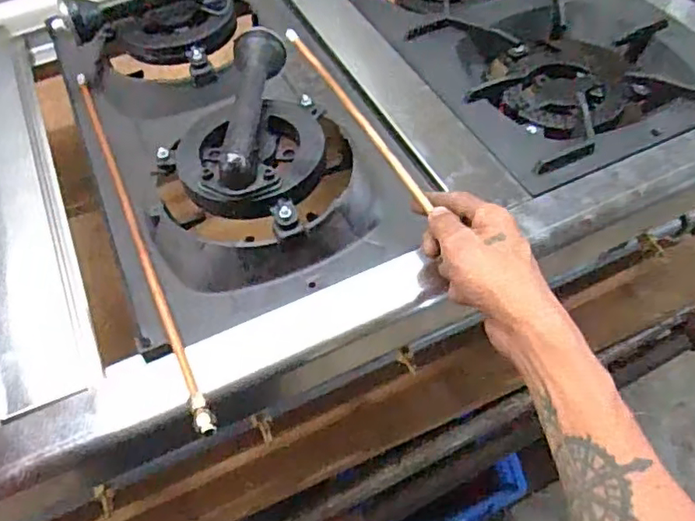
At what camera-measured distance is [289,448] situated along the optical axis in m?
0.707

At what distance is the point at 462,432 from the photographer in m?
0.729

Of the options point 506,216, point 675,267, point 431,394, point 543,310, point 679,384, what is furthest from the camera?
point 679,384

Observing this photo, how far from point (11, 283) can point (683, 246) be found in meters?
0.788

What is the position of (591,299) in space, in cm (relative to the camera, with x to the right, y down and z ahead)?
(33.3, 5.4, 82.6)

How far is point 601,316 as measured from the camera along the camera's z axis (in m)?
0.826

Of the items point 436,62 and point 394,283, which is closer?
point 394,283

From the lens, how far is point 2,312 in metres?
0.488

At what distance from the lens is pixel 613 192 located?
1.729ft

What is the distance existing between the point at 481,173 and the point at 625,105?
0.202 m

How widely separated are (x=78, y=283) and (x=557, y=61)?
22.23 inches

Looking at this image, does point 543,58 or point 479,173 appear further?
point 543,58

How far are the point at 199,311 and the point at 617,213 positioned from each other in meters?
0.369

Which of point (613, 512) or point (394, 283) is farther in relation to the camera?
point (394, 283)

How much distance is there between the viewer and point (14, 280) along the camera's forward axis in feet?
1.658

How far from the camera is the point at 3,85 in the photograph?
66.3 centimetres

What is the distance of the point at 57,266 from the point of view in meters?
0.531

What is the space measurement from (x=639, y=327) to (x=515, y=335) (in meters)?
0.524

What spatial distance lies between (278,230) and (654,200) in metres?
0.328

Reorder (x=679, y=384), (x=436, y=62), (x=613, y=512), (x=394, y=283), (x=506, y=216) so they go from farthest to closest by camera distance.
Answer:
(x=679, y=384) → (x=436, y=62) → (x=394, y=283) → (x=506, y=216) → (x=613, y=512)

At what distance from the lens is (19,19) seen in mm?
753

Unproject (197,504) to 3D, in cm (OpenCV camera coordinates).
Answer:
(-16.6, 27.0, 67.2)

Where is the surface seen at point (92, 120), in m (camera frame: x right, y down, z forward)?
(-0.272, -0.150, 0.647)
